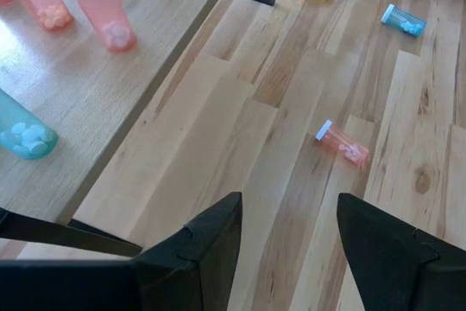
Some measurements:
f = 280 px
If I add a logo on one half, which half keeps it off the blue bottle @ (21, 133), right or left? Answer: right
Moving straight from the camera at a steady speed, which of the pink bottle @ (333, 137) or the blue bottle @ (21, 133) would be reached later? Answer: the pink bottle
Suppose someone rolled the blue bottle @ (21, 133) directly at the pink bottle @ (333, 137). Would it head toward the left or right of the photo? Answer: right
